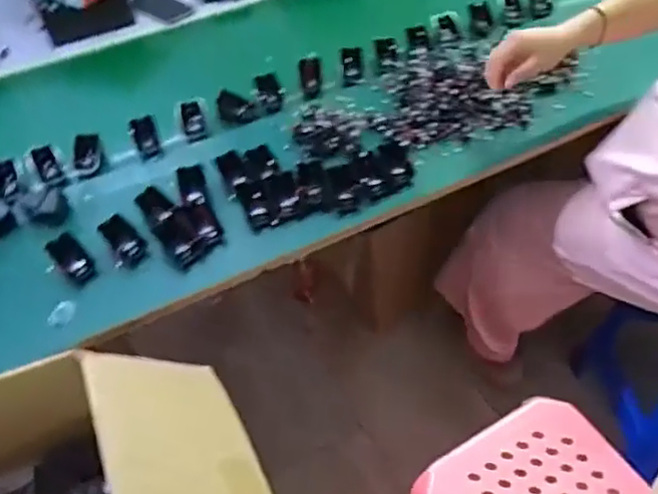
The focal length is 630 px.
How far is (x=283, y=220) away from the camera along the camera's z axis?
3.019 ft

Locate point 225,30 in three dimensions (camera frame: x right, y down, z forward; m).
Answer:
(-0.232, -0.484, 1.408)

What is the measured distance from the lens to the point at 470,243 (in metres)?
1.370

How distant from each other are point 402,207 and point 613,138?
1.165 ft

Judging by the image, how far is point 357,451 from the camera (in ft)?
4.761

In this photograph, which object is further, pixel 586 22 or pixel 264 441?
pixel 264 441

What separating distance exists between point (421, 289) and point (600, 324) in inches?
17.61

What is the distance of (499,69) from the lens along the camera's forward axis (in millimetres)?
954

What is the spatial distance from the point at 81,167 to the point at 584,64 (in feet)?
2.927

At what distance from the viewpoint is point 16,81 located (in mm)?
1301

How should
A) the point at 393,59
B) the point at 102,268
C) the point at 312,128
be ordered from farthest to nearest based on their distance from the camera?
the point at 393,59
the point at 312,128
the point at 102,268

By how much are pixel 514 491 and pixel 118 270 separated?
64.9 cm

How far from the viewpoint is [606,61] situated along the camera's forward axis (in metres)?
1.114

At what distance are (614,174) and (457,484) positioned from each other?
53.1cm

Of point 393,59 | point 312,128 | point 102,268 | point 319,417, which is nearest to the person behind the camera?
point 102,268

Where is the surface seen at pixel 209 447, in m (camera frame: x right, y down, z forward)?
(-0.138, 0.230, 0.724)

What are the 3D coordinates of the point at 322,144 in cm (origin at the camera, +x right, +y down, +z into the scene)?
(-1.0, -16.7, 102.1)

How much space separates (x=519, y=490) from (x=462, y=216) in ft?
2.567

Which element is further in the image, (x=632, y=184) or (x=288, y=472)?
(x=288, y=472)

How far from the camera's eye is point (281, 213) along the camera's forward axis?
2.994 feet

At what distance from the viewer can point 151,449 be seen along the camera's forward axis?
67.1 cm

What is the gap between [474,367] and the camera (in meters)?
1.574

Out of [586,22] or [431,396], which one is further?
[431,396]
